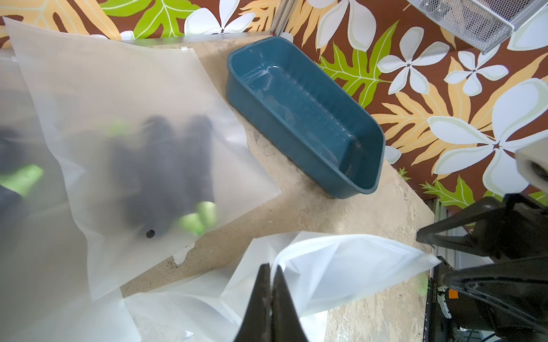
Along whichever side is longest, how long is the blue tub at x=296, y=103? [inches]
13.8 in.
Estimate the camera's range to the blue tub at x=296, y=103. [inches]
19.1 in.
